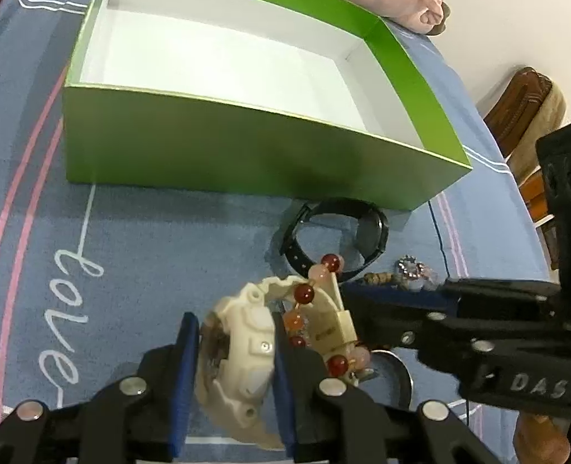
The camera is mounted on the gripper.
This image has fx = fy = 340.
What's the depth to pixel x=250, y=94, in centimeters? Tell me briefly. Roughly 25.7 centimeters.
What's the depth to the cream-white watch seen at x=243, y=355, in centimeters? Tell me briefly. Roughly 9.3 centimeters.
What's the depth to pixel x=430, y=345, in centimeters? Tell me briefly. Roughly 11.5 centimeters.
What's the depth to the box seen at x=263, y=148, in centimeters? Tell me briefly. Roughly 17.2 centimeters.
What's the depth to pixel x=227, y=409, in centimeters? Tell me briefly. Roughly 9.2 centimeters.
